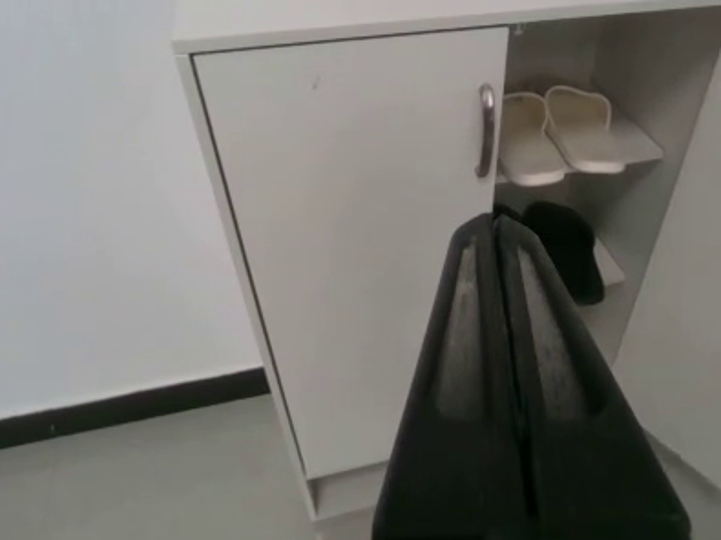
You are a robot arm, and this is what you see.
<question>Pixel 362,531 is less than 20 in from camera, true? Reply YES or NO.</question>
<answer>NO</answer>
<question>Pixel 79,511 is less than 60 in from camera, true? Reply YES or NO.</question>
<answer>YES</answer>
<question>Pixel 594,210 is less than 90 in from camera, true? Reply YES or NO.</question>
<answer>YES</answer>
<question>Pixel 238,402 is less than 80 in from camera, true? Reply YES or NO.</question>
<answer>YES</answer>
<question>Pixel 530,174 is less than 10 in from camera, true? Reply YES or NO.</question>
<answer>NO</answer>
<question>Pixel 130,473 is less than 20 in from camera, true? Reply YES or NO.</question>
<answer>NO</answer>
